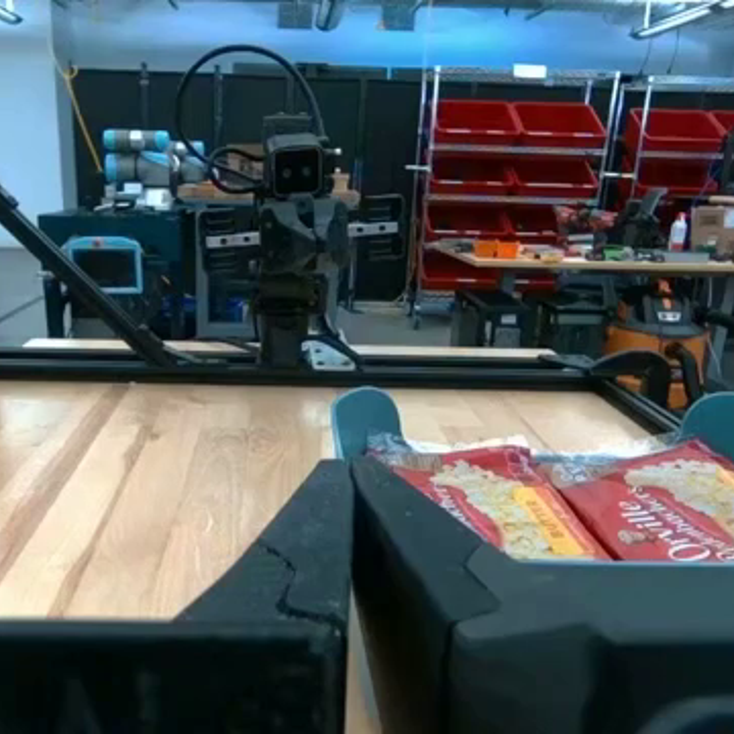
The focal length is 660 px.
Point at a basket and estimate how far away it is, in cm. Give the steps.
Pixel: (557, 123)
Endpoints: (518, 125), (602, 125)
Apparent size = 602 − 518 = 84 px
Actual size ≈ 53.8 cm
Depth = focal length × actual size ÷ apparent size = 660 × 53.8 ÷ 84 = 422.7 cm
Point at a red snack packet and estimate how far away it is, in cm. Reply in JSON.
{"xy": [486, 486], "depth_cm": 36.3}
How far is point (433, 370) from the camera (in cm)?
78.2
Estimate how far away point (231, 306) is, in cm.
307.5
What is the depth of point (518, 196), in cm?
430.4
